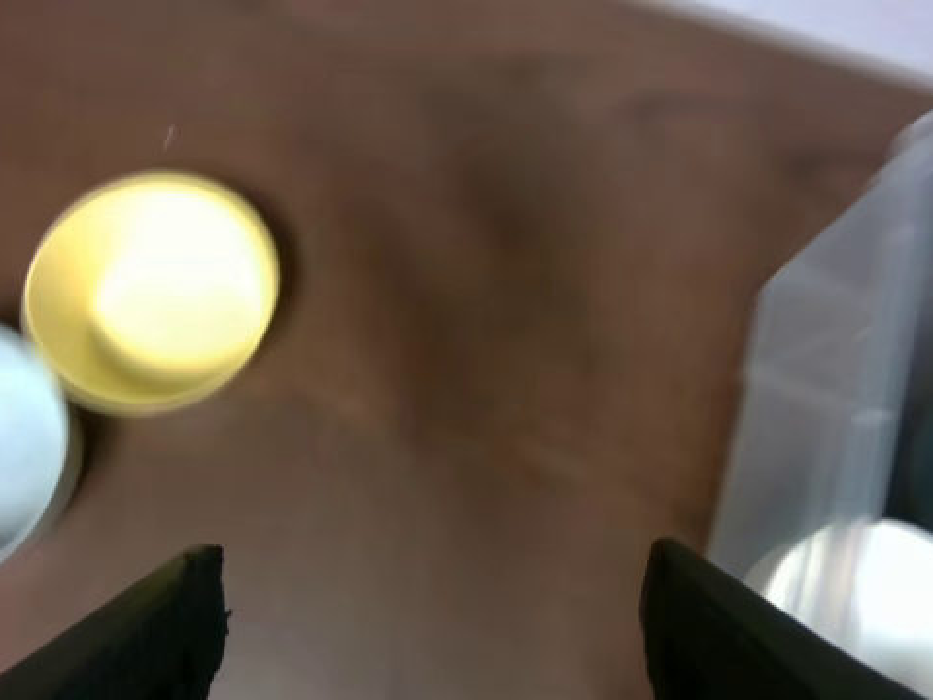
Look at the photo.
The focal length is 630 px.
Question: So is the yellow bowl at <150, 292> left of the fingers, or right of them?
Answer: Left.

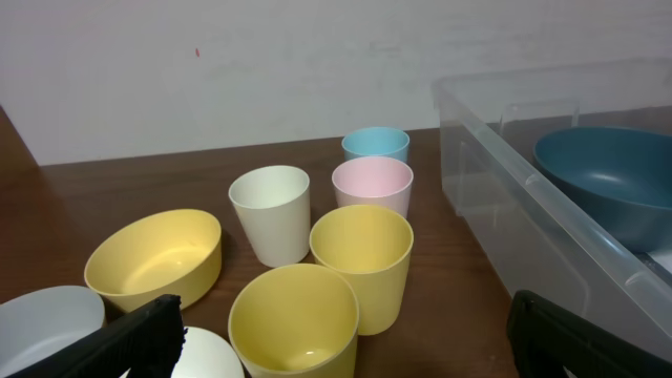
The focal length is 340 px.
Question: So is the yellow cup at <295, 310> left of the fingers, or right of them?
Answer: Left.

